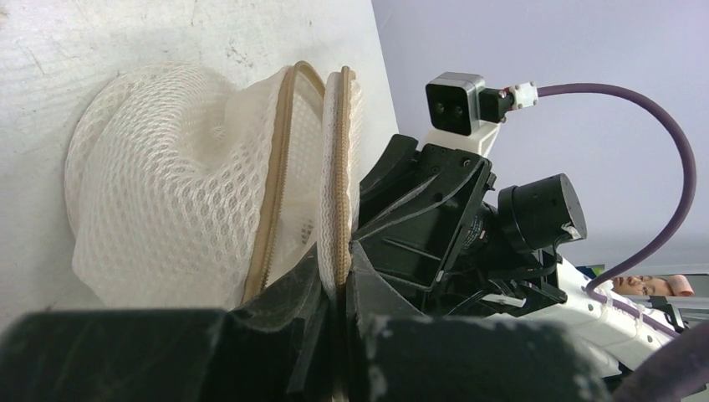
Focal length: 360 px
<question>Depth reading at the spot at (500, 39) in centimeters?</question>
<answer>56.0 cm</answer>
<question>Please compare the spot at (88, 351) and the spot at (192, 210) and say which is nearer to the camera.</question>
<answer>the spot at (88, 351)</answer>
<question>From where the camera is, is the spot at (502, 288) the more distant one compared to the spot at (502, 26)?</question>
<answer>nope</answer>
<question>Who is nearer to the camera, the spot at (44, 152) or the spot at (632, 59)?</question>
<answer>the spot at (44, 152)</answer>
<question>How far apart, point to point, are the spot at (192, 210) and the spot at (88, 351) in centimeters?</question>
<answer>10.9 cm</answer>
